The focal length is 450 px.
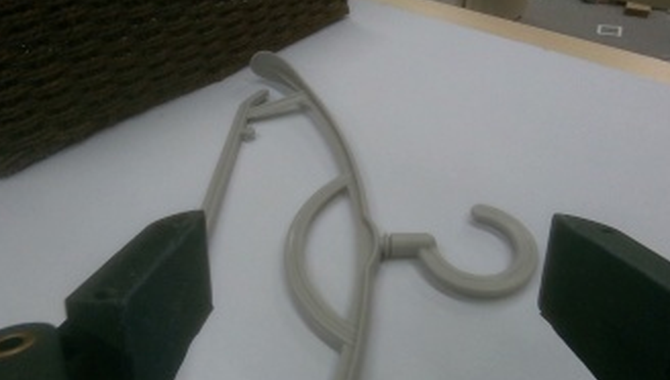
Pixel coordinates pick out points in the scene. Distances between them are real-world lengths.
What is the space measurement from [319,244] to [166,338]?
178 millimetres

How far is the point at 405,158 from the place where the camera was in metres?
0.31

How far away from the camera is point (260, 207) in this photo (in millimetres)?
278

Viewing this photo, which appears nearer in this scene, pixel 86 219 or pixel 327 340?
pixel 327 340

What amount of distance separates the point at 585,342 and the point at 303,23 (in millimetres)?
425

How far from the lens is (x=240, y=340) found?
0.21m

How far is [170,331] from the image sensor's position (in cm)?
7.8

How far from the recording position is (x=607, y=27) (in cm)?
195.1

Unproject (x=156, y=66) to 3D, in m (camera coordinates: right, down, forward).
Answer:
(-0.143, -0.098, 0.356)

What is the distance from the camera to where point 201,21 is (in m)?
0.37

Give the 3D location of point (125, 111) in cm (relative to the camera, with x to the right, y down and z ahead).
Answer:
(-16.5, -6.2, 35.1)

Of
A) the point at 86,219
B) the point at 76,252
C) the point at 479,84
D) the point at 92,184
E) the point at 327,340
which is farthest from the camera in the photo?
the point at 479,84

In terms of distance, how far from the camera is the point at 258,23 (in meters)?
0.41

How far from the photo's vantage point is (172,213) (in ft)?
0.91

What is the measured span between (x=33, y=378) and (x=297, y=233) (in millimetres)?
201

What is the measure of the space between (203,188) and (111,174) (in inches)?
2.78

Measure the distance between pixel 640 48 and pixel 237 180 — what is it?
6.761 ft

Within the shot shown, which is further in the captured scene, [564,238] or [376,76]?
[376,76]

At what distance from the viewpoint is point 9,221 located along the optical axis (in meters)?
0.28

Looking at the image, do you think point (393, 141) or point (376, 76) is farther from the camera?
point (376, 76)

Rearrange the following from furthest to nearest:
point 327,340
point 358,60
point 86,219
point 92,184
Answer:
point 358,60, point 92,184, point 86,219, point 327,340

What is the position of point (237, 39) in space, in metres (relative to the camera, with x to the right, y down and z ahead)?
(-0.087, -0.134, 0.402)

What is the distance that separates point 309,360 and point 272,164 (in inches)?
5.82
